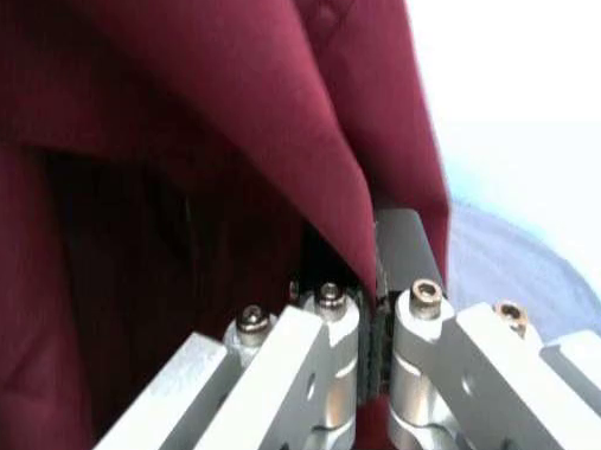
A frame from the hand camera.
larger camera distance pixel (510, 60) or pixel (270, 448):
Pixel (510, 60).
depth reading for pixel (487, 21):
447 mm.
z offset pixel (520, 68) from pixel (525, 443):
393 mm.
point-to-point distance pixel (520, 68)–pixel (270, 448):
508 mm.
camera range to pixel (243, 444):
59 mm.
